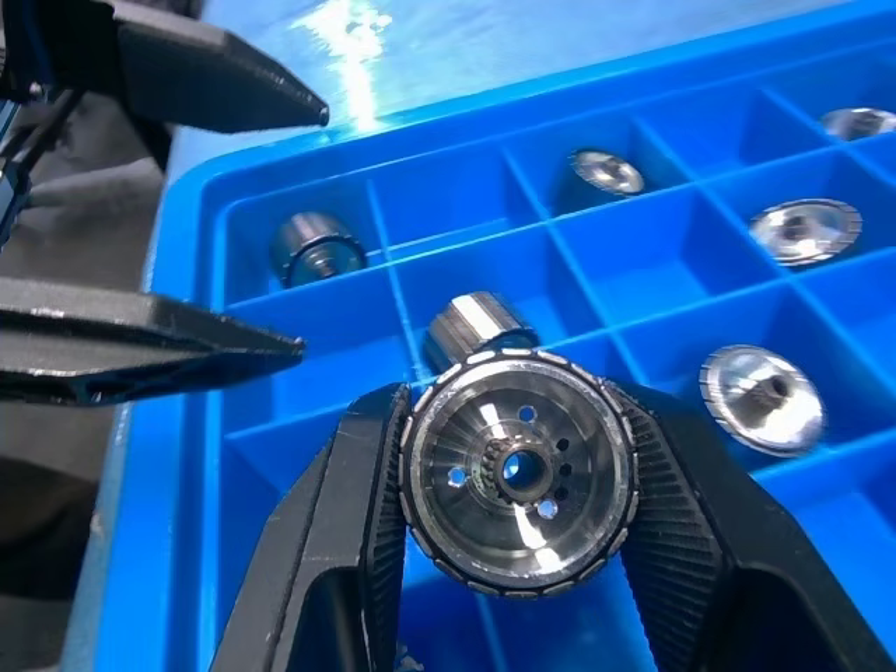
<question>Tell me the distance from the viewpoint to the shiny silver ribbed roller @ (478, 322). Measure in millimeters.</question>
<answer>roughly 168mm</answer>
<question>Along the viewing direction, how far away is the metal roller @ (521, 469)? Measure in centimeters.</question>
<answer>roughly 8.3cm</answer>
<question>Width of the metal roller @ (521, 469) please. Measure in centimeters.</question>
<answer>roughly 3.4cm</answer>
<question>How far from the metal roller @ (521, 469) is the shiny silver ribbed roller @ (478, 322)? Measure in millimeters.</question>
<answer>roughly 89mm</answer>
